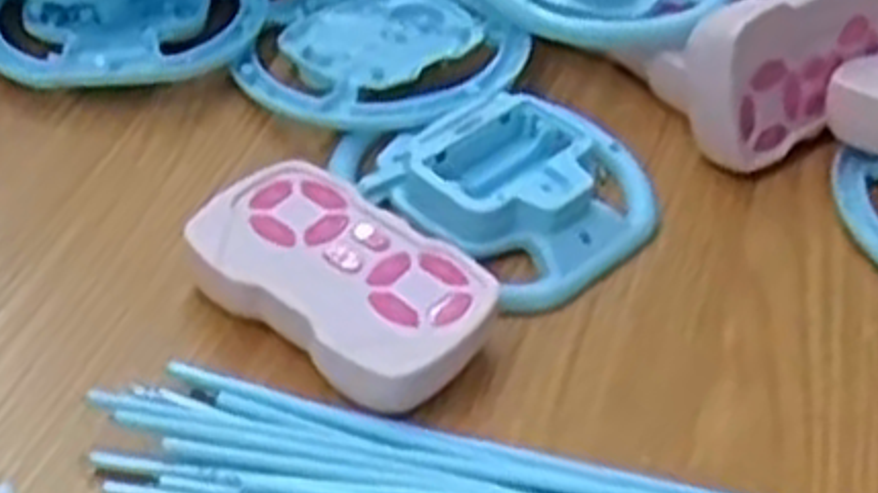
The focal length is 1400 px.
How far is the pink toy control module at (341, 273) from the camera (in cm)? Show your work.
Edge pixels: (218, 192), (464, 369)
Real size ≈ 8.7 cm
Size in the image = sqrt((464 - 218)^2 + (369 - 192)^2) = 303 px
Depth = focal length * real size / size in the image = 1400 * 8.7 / 303 = 40.2 cm
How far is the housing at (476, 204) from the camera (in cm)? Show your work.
Edge pixels: (345, 137), (556, 310)
Real size ≈ 8.8 cm
Size in the image = sqrt((556 - 345)^2 + (310 - 137)^2) = 273 px
Depth = focal length * real size / size in the image = 1400 * 8.8 / 273 = 45.1 cm
